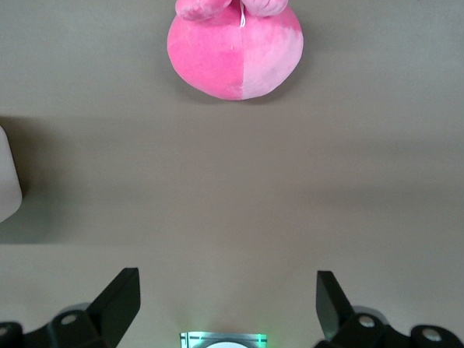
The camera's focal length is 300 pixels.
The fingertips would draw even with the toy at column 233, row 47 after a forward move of 0.235 m.
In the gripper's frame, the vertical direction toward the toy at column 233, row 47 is up.
